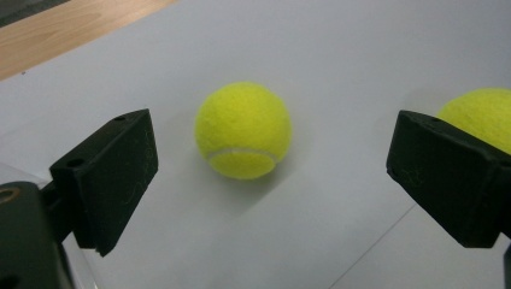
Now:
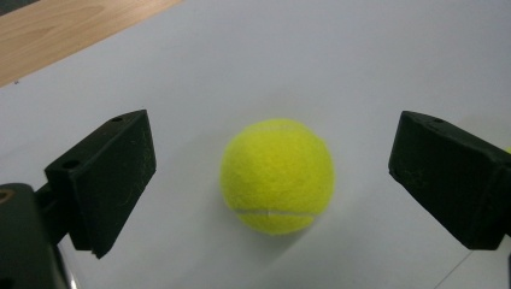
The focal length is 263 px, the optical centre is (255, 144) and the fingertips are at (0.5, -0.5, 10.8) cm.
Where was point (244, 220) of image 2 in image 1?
[214, 165]
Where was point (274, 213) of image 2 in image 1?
[236, 150]
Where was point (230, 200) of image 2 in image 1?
[202, 145]
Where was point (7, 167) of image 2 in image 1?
[8, 144]
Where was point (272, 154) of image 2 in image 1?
[233, 102]
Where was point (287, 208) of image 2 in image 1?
[247, 145]
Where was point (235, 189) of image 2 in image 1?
[205, 134]
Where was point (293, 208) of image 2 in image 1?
[252, 145]
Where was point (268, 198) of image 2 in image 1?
[230, 136]
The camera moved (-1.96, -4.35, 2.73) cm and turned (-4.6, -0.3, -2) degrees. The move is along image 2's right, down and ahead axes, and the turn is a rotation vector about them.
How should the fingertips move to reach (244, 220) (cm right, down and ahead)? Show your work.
In image 1: (214, 165)
Lens distortion: small
Without the rotation = (214, 165) rotated by (4.6, 0.3, 2) degrees = (215, 142)
Parallax in y = 142 − 220 = -78 px
Pixels from centre = 142 − 144 = -2 px
Depth = (focal length × move down − pixels from centre × move ahead) ÷ parallax = (263 × (-4.35) − (-2) × 2.73) ÷ (-78) = (-1144.05 − (-5.46)) ÷ (-78) = -1138.59 ÷ (-78) = 14.6 cm
Right of the camera = (x − centre x) × depth ÷ focal length = (244 − 255) × 14.6 ÷ 263 = -0.6 cm
Down from the camera = (y − centre y) × depth ÷ focal length = (220 − 144) × 14.6 ÷ 263 = 4.2 cm
Offset = (right, down, depth) − fingertips = (-0.6, 4.2, 14.6) − (0.5, -0.5, 10.8) = (-1.1, 4.7, 3.8) cm
Would closing now pinch that exact spot? no
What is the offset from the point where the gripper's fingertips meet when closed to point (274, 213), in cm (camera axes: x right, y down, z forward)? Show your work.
In image 1: (236, 150)
Lens distortion: small
Without the rotation = (236, 150) rotated by (4.6, 0.3, 2) degrees = (238, 128)
Parallax in y = 128 − 213 = -85 px
Pixels from centre = 128 − 144 = -16 px
Depth = (focal length × move down − pixels from centre × move ahead) ÷ parallax = (263 × (-4.35) − (-16) × 2.73) ÷ (-85) = (-1144.05 − (-43.68)) ÷ (-85) = -1100.37 ÷ (-85) = 12.9 cm
Right of the camera = (x − centre x) × depth ÷ focal length = (274 − 255) × 12.9 ÷ 263 = 0.9 cm
Down from the camera = (y − centre y) × depth ÷ focal length = (213 − 144) × 12.9 ÷ 263 = 3.4 cm
Offset = (right, down, depth) − fingertips = (0.9, 3.4, 12.9) − (0.5, -0.5, 10.8) = (0.4, 3.9, 2.1) cm
Would closing now pinch that exact spot? no
